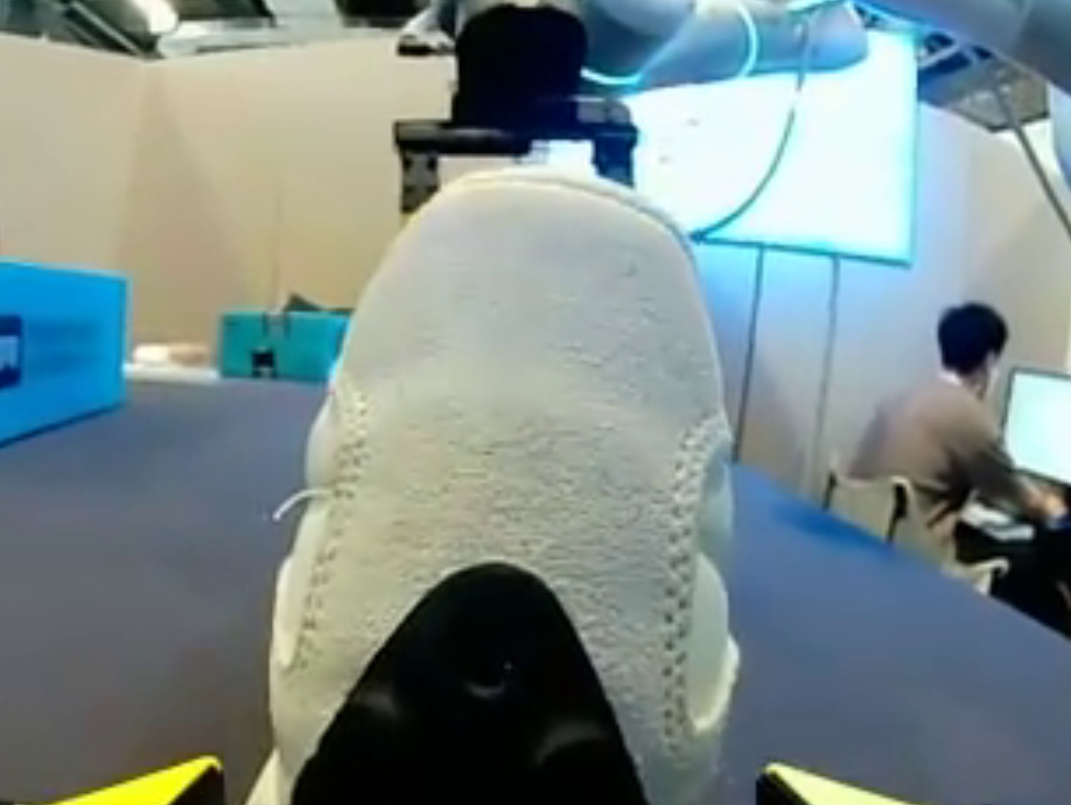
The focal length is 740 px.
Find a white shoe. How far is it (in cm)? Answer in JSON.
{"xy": [523, 411], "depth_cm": 8.8}
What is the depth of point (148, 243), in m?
2.405
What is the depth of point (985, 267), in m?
2.110
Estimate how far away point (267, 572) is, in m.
0.296
